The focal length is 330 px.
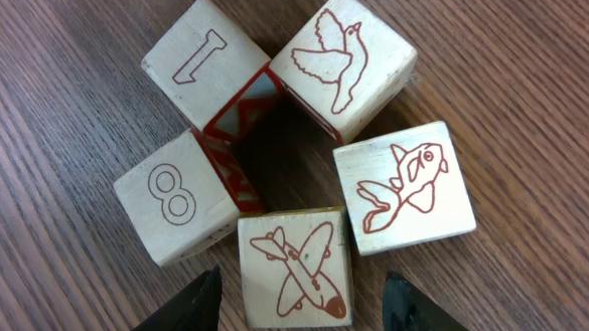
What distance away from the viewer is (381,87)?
0.283ft

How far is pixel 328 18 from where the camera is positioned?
0.296ft

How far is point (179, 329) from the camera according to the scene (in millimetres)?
65

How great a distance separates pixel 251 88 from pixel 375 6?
0.059 m

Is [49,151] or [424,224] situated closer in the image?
[424,224]

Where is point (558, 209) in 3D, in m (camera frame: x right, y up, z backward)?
(0.086, -0.014, -0.103)

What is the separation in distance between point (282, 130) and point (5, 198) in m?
0.124

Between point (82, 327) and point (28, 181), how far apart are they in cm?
6.5

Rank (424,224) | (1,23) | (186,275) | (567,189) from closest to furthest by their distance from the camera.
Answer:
(424,224) → (567,189) → (186,275) → (1,23)

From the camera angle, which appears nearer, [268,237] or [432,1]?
[268,237]

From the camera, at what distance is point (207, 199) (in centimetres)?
9.3

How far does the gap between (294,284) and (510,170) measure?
0.081 m

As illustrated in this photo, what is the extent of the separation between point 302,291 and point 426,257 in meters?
0.049

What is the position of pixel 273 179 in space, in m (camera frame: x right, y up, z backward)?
(-0.008, -0.005, -0.121)

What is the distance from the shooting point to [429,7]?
0.378 feet

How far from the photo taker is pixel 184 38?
0.097 meters

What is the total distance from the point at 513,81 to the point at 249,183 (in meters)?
0.098

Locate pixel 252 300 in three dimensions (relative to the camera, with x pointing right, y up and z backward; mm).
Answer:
(-11, -37, -89)

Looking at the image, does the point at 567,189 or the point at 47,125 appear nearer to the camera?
the point at 567,189

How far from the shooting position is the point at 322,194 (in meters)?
0.117

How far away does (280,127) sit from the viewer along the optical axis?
0.122 metres

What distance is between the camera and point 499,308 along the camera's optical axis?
0.104 metres

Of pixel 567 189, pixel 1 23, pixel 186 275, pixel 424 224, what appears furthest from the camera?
pixel 1 23
